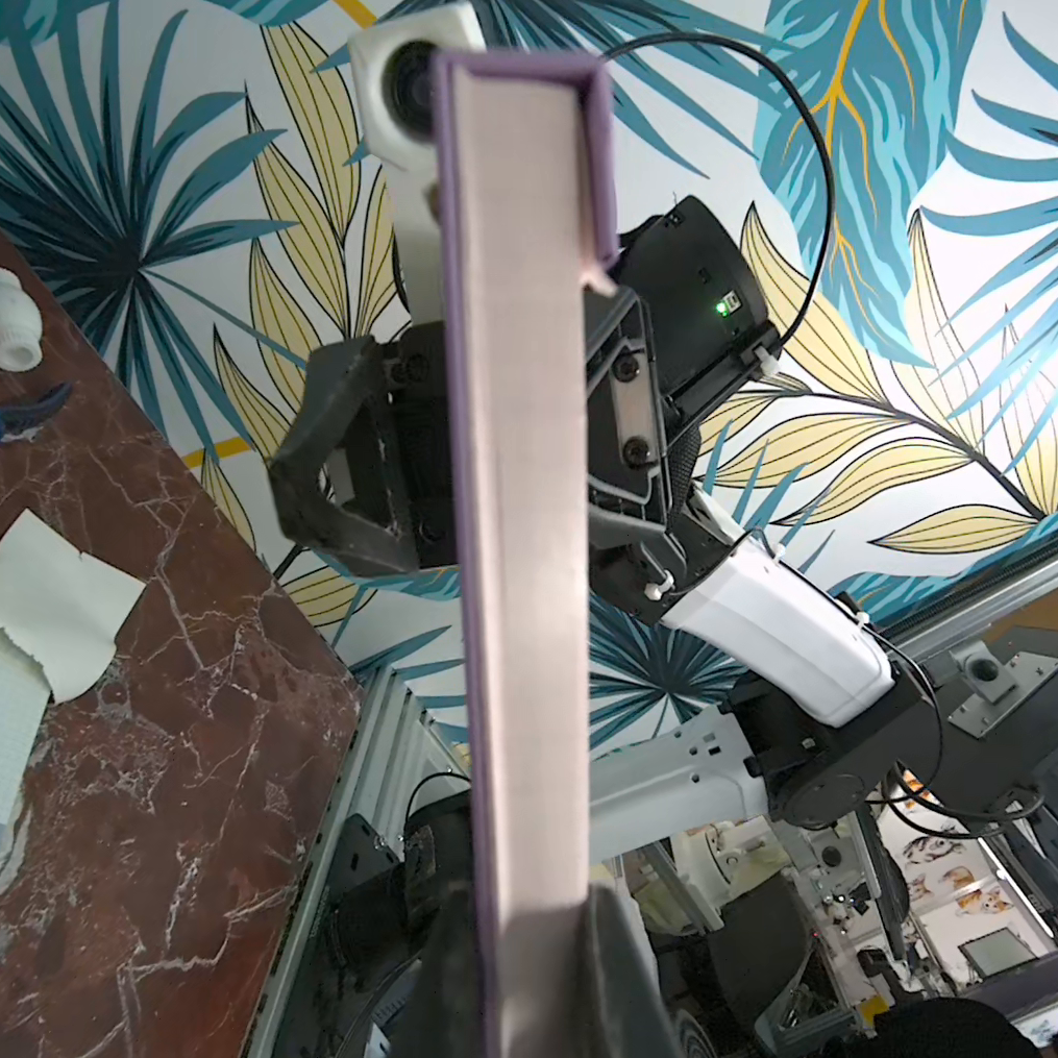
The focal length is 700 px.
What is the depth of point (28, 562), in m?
0.46
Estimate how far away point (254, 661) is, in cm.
62.2
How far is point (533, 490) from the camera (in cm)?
7.2
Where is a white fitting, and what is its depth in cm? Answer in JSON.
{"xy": [5, 323], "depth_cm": 50.4}
